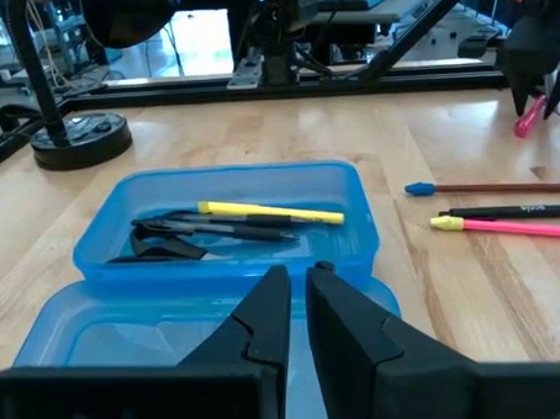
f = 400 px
Suppose someone rolled the yellow pen located at <209, 207> directly at the thin pink pencil located at <450, 223>. Would it head toward the right or left of the photo?

Right.

If this photo were flipped left to right, would the yellow pen located at <209, 207> appear to the right or left of the thin pink pencil located at <450, 223>?

Right.

